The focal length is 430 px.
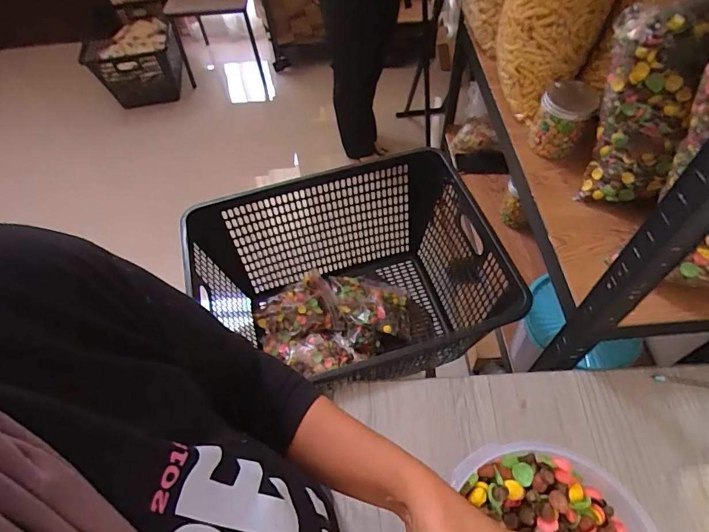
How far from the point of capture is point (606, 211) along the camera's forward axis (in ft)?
2.406

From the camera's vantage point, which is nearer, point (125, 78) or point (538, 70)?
point (538, 70)

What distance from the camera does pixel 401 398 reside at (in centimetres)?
67.2

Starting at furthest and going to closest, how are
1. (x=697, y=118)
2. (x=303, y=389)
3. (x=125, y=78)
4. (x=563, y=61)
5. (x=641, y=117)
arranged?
(x=125, y=78), (x=563, y=61), (x=641, y=117), (x=697, y=118), (x=303, y=389)

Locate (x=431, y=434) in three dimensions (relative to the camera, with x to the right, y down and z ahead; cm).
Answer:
(11.7, 25.5, 65.4)

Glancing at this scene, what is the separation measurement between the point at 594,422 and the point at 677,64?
501 mm

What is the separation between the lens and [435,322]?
1044 mm

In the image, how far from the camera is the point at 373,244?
110.2 centimetres

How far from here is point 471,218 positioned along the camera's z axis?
876mm

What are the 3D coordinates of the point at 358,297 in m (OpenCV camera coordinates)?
(0.009, 0.077, 1.042)

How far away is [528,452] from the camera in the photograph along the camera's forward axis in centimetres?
45.7

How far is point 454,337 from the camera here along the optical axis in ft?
2.276

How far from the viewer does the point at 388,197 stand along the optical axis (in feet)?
3.277

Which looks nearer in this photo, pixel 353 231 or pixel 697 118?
pixel 697 118

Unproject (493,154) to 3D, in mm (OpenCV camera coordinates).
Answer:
(421, -338, 1311)

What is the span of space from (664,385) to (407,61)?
2492 mm

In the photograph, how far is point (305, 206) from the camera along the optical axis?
0.953m

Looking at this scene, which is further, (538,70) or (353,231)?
(353,231)

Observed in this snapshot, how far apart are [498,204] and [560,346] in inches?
25.64

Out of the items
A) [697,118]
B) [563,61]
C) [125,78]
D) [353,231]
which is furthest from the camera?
[125,78]

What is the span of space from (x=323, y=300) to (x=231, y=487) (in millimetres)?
791

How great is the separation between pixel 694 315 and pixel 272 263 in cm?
80.7

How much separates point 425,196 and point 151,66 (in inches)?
64.00
